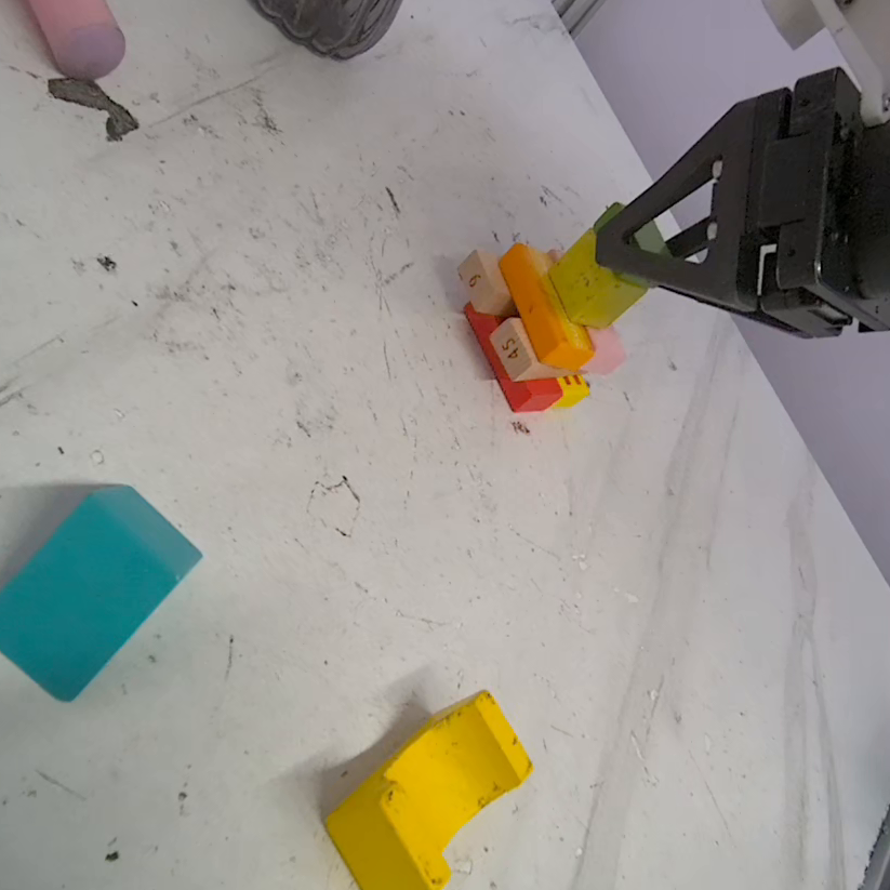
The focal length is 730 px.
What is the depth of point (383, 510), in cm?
28.2
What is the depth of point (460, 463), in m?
0.325
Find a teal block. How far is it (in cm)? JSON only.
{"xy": [113, 558], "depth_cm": 17.9}
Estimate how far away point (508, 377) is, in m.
0.369
